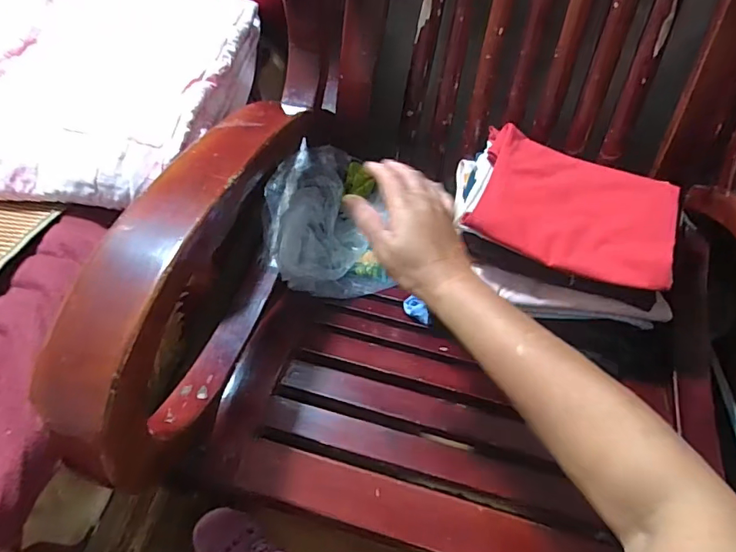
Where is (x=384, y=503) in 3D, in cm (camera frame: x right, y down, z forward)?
(1.8, 23.8, 51.9)

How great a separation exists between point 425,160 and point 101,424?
0.567 metres

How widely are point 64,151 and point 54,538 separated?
39.6cm

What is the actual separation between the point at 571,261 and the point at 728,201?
18.6 cm

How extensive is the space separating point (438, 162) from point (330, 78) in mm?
202

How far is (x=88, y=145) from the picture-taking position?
536 millimetres

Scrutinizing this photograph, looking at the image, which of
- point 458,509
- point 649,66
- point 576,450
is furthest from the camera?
point 649,66

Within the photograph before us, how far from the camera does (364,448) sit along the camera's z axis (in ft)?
1.828

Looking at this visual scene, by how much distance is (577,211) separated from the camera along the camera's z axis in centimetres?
60.4

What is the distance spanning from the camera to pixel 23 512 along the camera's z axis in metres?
0.432

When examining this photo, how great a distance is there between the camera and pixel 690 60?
62.2 cm

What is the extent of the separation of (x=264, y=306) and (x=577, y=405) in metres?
0.433

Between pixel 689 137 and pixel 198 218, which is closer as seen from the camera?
pixel 198 218

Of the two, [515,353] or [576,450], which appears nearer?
[576,450]

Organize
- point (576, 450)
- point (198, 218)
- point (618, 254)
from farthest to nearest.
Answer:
1. point (618, 254)
2. point (198, 218)
3. point (576, 450)

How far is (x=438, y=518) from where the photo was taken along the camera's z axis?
51.0 cm

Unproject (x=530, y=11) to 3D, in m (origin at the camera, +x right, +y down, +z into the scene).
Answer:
(0.209, -0.341, 0.638)

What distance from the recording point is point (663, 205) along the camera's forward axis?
23.79 inches

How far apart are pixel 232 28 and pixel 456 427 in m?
0.573

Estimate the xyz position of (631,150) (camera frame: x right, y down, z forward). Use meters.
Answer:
(0.363, -0.173, 0.683)

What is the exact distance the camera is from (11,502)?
41.8cm

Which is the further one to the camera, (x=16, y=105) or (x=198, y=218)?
(x=16, y=105)

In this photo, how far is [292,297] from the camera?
0.683 m
